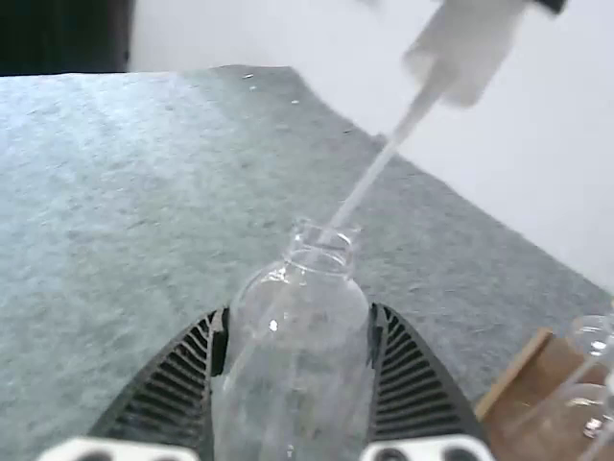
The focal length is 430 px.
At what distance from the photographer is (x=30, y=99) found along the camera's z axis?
447 mm

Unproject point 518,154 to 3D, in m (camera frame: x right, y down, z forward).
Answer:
(0.244, -0.093, 0.522)

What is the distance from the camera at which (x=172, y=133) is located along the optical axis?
1.479ft

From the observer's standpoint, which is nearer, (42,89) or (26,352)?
(26,352)

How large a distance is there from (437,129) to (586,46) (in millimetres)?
188

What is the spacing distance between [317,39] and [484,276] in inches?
18.20

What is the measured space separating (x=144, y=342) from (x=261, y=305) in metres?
0.168

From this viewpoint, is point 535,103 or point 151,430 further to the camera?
point 535,103

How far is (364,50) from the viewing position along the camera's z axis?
2.059 feet

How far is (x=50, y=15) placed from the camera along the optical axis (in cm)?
107.8

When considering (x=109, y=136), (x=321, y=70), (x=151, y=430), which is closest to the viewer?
(x=151, y=430)

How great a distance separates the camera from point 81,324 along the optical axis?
10.35 inches

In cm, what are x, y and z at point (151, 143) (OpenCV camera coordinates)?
(-16.3, -8.7, 42.9)

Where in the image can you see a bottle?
(307, 279)

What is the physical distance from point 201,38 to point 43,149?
25.38 inches

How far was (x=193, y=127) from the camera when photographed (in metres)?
0.470

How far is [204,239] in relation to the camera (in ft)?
1.095

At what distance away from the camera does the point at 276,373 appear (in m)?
0.126
